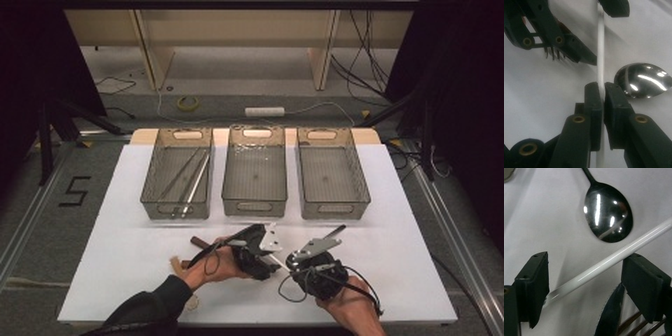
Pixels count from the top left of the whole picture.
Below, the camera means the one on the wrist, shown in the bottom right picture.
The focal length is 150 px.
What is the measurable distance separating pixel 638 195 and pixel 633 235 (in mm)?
41

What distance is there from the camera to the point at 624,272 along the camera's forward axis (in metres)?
0.093

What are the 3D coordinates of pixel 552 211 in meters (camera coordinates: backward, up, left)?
(-0.142, 0.038, 0.034)

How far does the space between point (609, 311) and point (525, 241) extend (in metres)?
0.092

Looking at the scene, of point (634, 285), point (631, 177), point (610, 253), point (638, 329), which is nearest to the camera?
point (634, 285)

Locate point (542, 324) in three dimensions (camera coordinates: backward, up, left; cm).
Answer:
(-11.0, -5.4, 3.4)

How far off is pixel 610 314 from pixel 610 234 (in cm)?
6.1

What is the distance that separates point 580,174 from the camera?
0.506 feet

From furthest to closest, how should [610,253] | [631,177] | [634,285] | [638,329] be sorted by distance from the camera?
[631,177]
[610,253]
[638,329]
[634,285]

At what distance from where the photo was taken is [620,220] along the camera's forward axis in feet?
0.416

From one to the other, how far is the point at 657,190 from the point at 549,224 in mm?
102

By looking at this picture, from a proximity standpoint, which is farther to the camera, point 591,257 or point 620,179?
point 620,179

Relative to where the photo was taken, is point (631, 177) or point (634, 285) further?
point (631, 177)

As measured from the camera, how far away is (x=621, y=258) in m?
0.088

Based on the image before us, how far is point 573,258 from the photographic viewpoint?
125 mm

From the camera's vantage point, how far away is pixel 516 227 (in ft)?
0.457

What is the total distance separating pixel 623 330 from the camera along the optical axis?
0.104 metres

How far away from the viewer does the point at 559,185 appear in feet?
0.498

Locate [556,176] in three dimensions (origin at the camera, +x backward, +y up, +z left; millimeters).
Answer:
(-156, 79, 33)

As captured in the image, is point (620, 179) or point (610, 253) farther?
point (620, 179)

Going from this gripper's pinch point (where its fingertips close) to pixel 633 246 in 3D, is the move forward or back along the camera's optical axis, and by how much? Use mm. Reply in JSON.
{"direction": "back", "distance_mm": 26}

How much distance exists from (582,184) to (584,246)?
0.215 ft

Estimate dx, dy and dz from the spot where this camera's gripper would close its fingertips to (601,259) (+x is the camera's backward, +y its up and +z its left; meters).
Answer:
(-0.010, 0.002, -0.012)

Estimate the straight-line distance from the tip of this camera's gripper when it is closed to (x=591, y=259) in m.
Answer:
0.011

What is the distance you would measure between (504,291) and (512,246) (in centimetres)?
8.4

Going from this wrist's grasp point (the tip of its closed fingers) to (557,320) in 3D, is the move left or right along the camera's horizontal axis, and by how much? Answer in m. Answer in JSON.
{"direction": "left", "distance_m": 0.021}

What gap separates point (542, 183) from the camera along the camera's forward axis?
155 millimetres
